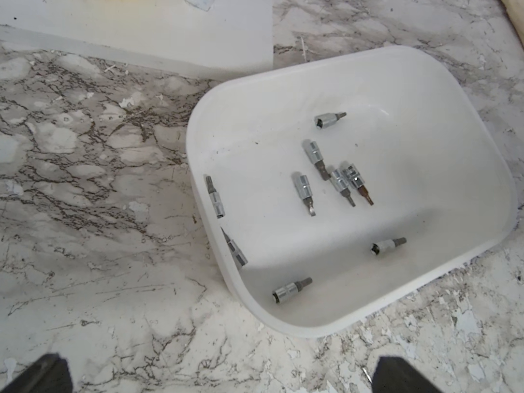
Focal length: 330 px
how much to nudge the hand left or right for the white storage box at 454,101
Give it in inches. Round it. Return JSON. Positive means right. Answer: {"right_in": 8}
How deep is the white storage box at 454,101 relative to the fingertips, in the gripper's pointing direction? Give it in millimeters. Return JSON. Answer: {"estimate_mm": 220}
